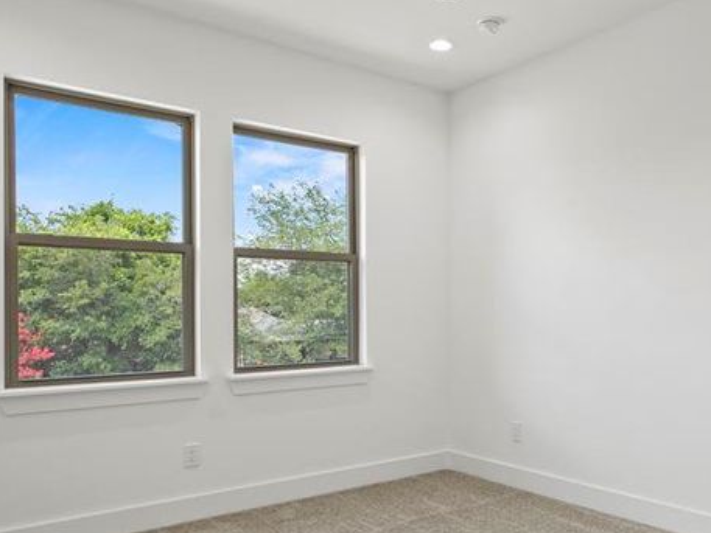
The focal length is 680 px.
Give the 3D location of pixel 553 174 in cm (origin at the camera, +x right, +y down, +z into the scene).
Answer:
(121, -56, 408)

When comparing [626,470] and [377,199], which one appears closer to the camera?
[626,470]

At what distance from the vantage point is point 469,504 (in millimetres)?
3851

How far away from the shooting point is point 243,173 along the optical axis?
426cm

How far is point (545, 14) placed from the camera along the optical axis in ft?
11.9

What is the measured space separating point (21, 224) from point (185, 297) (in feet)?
2.76

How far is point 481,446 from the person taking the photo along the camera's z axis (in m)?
4.50

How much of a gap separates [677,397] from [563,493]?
3.23ft

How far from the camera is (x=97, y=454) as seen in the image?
11.7ft

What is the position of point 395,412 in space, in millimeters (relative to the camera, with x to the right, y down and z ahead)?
(284, 998, 4563)

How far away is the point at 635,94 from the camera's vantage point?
3.59m

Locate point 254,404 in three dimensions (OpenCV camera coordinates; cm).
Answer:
(-57, 82, 405)

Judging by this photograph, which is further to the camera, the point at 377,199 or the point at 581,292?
the point at 377,199

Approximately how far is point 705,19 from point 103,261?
3272 millimetres

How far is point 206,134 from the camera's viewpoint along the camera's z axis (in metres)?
4.02

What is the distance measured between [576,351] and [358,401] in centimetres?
145

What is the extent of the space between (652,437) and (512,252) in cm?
150

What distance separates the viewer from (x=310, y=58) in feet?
14.5

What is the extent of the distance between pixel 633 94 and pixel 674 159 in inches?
18.3

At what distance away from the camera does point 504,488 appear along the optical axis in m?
4.17

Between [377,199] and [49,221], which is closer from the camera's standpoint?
[49,221]
